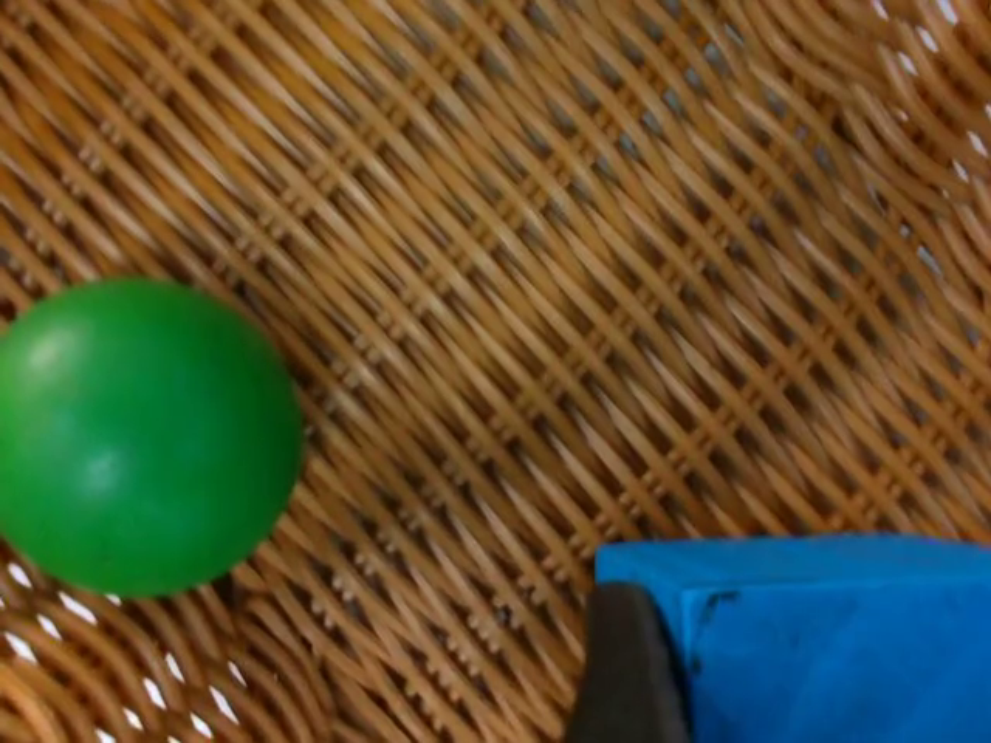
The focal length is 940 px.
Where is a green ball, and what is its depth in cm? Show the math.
Pixel: (144, 438)
Edges: (151, 282), (151, 596)
Size in the image = 596 − 282 = 314 px
True size ≈ 4.3 cm
Distance from the camera = focal length × true size / size in the image = 940 × 4.3 / 314 = 12.9 cm
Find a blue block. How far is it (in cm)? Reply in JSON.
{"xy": [836, 638], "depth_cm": 11.1}
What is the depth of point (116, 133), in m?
0.154
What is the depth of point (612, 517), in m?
0.160
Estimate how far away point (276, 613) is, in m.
0.158
